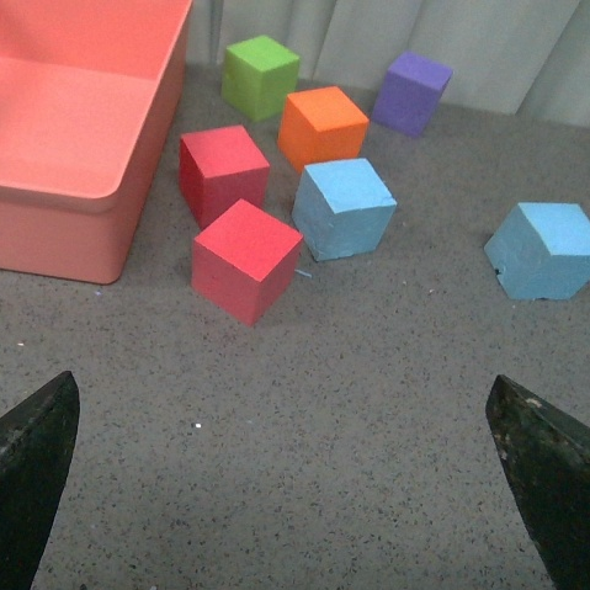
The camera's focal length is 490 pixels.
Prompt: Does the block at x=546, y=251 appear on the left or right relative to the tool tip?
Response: right

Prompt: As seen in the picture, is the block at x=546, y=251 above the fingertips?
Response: yes

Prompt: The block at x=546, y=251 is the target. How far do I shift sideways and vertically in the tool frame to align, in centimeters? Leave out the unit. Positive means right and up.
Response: [24.0, -9.3]

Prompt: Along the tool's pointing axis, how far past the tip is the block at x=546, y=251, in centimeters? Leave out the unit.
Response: 27.9

